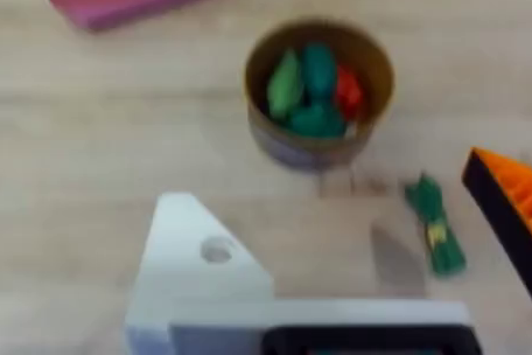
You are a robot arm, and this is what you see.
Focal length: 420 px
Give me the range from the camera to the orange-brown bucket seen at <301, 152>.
approx. 0.413 meters
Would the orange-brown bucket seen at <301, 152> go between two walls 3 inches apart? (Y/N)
N
